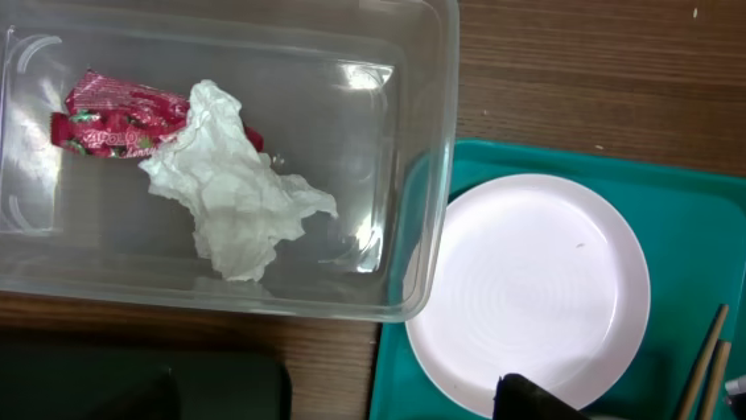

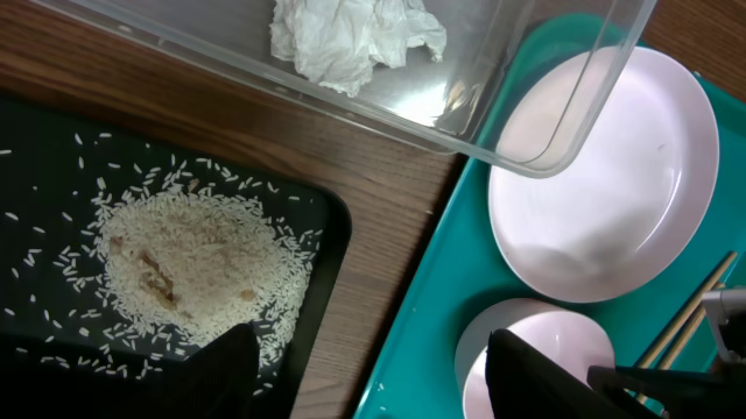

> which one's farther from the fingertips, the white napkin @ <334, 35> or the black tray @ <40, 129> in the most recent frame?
black tray
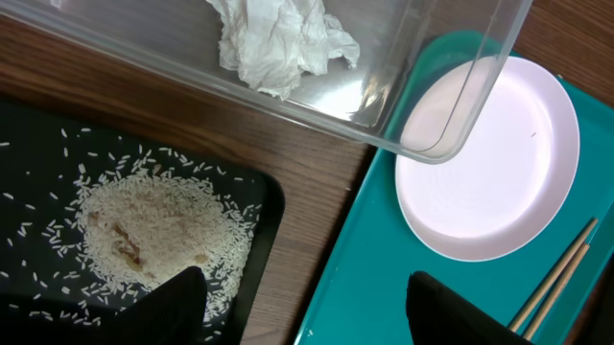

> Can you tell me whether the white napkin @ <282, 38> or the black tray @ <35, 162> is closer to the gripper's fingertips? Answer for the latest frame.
white napkin
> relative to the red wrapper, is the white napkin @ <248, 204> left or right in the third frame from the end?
right
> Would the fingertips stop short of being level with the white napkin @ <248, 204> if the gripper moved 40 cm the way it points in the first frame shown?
no
